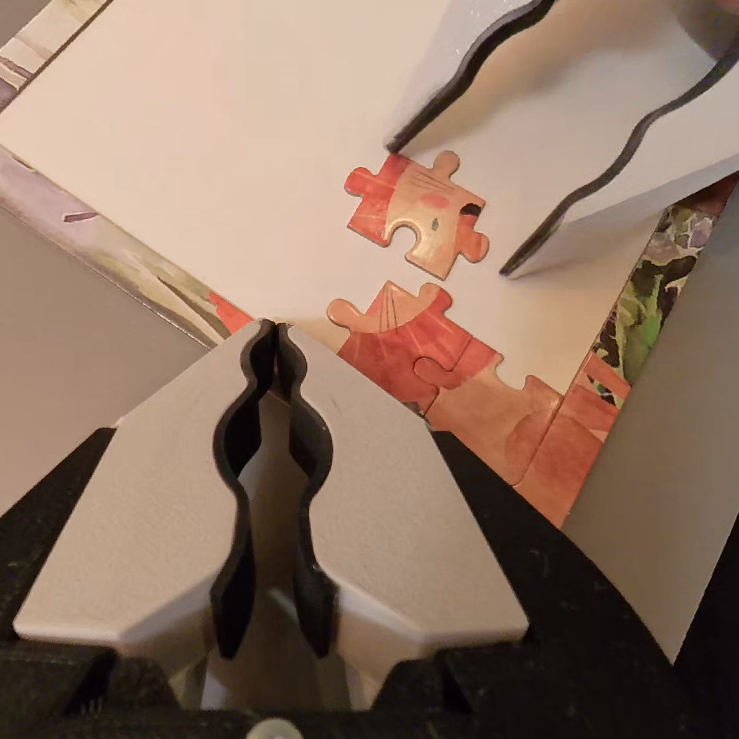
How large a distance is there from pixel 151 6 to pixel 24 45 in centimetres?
4.3

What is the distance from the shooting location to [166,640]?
0.061m

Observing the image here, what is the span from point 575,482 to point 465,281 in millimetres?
67

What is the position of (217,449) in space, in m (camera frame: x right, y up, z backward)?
(-0.027, -0.014, -0.089)

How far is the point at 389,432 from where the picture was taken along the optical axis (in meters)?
0.099

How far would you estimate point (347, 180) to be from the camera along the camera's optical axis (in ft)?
0.569

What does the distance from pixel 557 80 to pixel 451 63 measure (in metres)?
0.071

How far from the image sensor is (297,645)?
0.134 metres

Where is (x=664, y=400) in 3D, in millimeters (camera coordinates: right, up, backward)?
(88, -10, -180)

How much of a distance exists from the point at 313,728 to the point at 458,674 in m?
0.019

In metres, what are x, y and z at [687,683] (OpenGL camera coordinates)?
(0.086, -0.088, -0.163)

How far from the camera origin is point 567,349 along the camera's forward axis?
0.580ft

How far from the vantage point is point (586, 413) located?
0.565 ft

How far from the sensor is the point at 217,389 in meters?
0.103

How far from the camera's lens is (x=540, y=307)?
0.178 metres

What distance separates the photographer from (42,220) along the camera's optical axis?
0.476 ft
